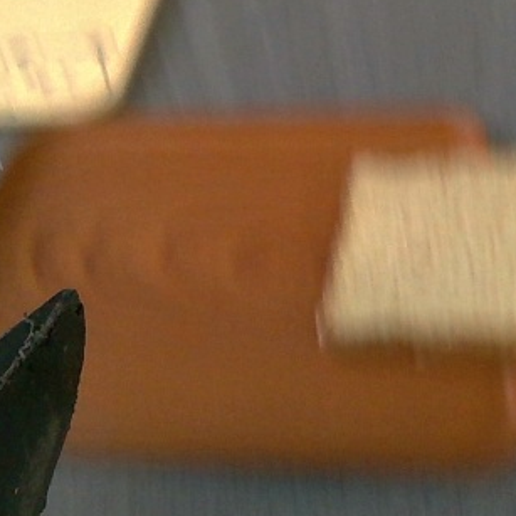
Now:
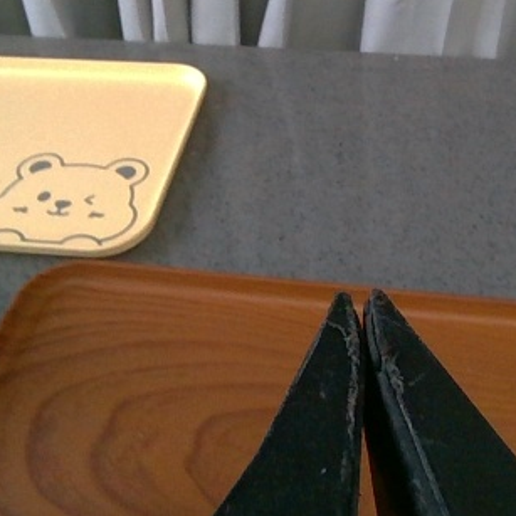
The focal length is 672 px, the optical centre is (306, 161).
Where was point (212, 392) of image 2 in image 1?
[181, 209]
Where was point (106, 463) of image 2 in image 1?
[99, 268]
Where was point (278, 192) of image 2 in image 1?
[233, 51]
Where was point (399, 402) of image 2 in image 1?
on the gripper
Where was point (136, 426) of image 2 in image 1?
[121, 240]
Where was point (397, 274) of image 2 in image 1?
[338, 105]
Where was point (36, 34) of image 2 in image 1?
out of view
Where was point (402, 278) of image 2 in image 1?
[343, 107]
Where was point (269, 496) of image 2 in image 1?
on the gripper
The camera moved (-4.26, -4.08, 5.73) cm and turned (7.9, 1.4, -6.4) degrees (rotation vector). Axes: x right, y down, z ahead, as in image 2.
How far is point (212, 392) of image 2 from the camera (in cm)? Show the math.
In image 1: (181, 209)
Lens distortion: small
Corrected for the turn = (181, 209) rotated by (-7.9, -1.4, 6.4) degrees = (152, 288)
Parallax in y = 288 - 392 = -104 px
Pixels from centre = 288 - 161 = 127 px
Depth = (focal length * move down - pixels from centre * move ahead) / parallax = (672 * (-4.08) - 127 * 5.73) / (-104) = (-2741.76 - 727.71) / (-104) = -3469.47 / (-104) = 33.4 cm
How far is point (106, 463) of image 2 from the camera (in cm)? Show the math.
In image 1: (99, 268)
Lens distortion: small
Corrected for the turn = (99, 268) rotated by (-7.9, -1.4, 6.4) degrees = (58, 341)
Parallax in y = 341 - 463 = -122 px
Pixels from centre = 341 - 161 = 180 px
Depth = (focal length * move down - pixels from centre * move ahead) / parallax = (672 * (-4.08) - 180 * 5.73) / (-122) = (-2741.76 - 1031.4) / (-122) = -3773.16 / (-122) = 30.9 cm
